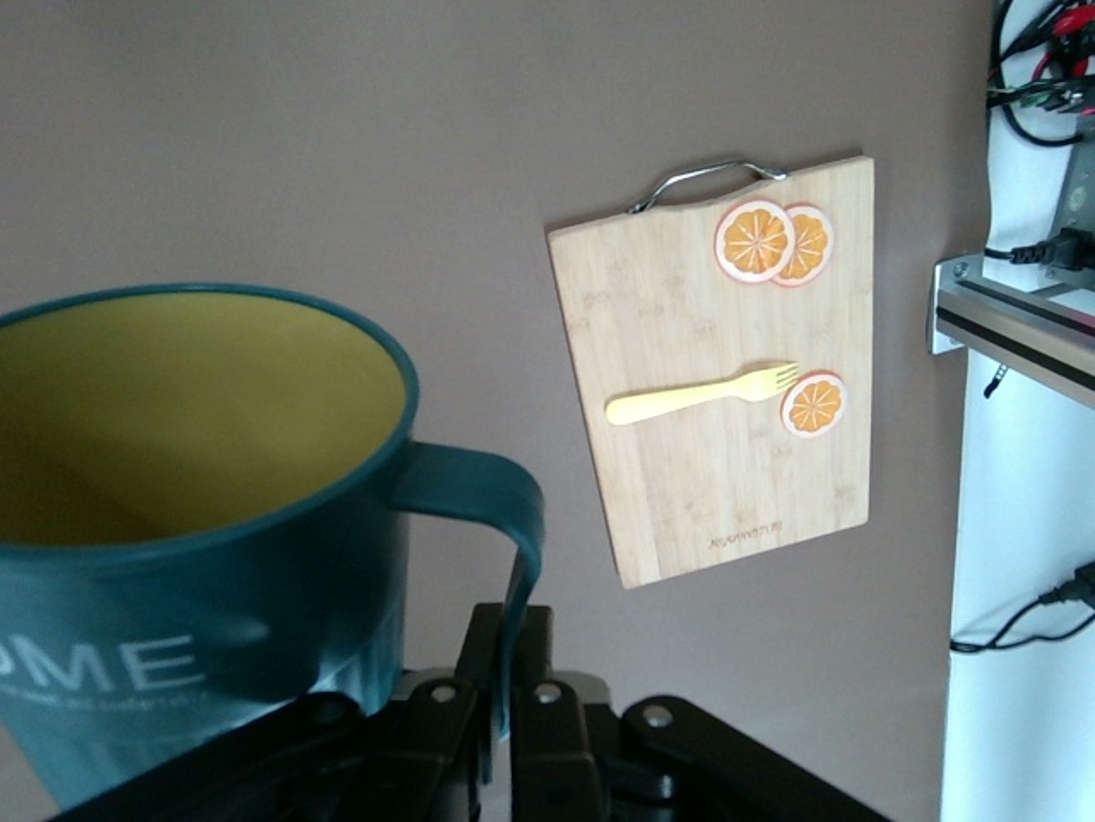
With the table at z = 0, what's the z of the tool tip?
355 mm

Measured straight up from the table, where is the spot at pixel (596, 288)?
16 mm

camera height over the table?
475 mm

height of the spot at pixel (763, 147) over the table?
0 mm

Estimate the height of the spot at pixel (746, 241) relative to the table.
23 mm

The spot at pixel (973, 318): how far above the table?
52 mm

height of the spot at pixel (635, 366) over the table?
17 mm

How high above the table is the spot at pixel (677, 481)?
16 mm

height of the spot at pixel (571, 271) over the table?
16 mm

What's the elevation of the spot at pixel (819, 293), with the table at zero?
17 mm

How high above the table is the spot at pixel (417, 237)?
0 mm

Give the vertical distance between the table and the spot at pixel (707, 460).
16 mm

